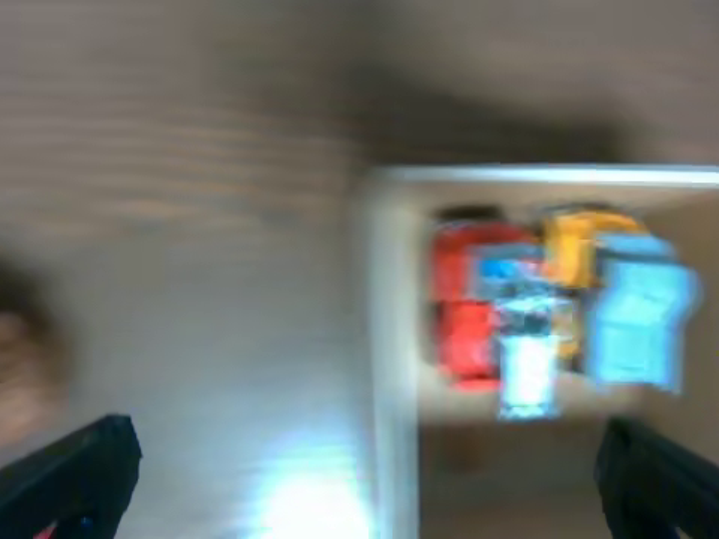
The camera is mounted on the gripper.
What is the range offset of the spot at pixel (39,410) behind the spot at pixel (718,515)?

I'd say 18cm.

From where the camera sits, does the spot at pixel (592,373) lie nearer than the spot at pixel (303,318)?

Yep

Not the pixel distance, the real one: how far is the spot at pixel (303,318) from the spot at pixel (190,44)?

~19cm

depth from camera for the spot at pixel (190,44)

Its depth is about 30cm.

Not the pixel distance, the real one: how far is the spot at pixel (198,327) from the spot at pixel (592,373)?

I get 23cm.

